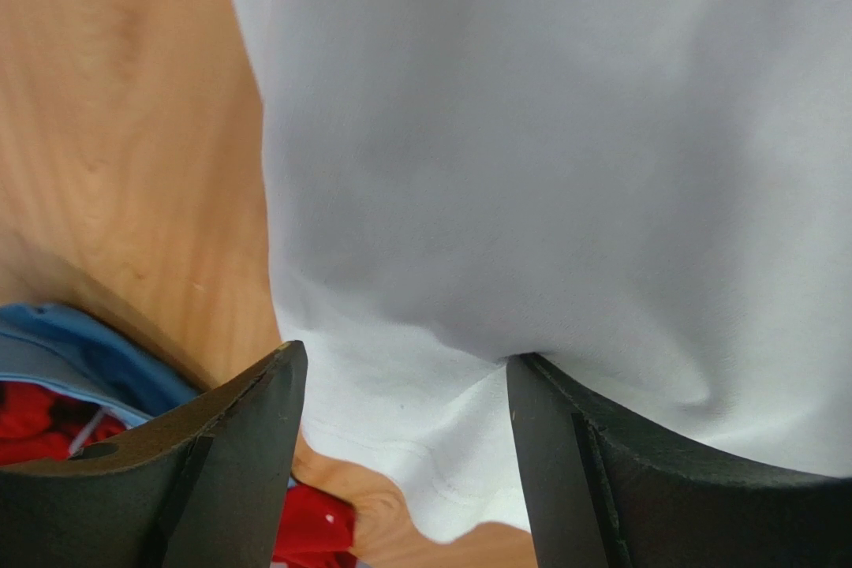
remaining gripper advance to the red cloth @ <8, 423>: 0.026 metres
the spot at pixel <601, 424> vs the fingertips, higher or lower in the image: lower
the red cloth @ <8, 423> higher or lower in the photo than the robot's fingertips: lower
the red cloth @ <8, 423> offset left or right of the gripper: 0.196 metres to the left
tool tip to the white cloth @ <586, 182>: 0.071 metres
